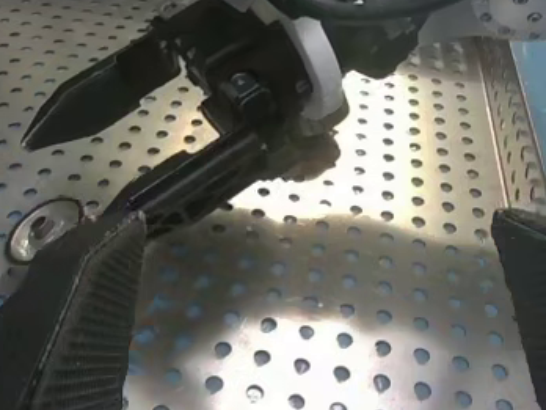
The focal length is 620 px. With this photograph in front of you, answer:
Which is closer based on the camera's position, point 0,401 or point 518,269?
point 0,401

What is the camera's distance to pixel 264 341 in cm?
22.9

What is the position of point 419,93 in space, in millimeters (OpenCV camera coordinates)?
(87, -66, 365)

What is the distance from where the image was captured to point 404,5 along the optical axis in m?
0.186

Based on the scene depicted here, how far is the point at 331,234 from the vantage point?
10.73 inches

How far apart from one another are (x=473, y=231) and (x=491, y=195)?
3.2 centimetres

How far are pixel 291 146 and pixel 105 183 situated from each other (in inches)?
3.75

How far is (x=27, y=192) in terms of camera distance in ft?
0.911

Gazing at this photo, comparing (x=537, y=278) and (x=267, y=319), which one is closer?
(x=537, y=278)

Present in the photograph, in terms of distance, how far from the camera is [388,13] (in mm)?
187

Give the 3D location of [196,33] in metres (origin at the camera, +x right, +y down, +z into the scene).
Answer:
(-0.030, -0.068, 0.239)

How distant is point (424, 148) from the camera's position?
0.326 m

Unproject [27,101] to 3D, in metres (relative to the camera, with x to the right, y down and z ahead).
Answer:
(-0.134, -0.057, 0.328)

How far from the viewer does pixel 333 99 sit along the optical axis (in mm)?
225

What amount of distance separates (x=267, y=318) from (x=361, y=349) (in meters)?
0.037

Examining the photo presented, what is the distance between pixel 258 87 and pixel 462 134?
0.160m

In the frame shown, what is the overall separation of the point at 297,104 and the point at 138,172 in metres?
0.100

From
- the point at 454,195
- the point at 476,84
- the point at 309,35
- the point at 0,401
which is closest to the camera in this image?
the point at 0,401

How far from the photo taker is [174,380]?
214 millimetres

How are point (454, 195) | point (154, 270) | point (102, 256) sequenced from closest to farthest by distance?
point (102, 256) < point (154, 270) < point (454, 195)

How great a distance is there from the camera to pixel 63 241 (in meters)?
0.087

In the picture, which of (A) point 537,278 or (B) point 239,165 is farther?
(B) point 239,165

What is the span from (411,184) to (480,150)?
0.177 feet
